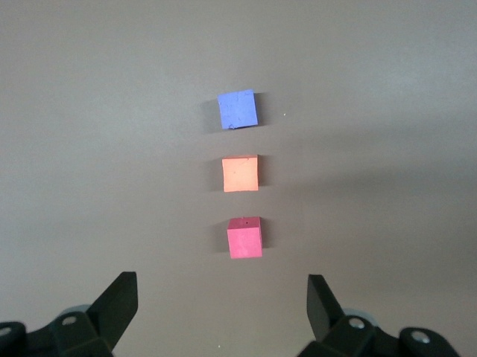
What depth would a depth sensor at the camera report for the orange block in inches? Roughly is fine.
20
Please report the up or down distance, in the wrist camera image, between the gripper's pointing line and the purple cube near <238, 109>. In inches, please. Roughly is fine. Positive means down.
-6
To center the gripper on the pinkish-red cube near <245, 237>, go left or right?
right
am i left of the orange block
yes
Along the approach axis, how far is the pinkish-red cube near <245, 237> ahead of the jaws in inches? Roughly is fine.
14
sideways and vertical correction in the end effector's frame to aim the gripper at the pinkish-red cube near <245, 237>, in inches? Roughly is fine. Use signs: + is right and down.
(1, 3)
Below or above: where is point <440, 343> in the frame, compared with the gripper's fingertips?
below
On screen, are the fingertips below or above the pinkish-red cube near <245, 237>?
below
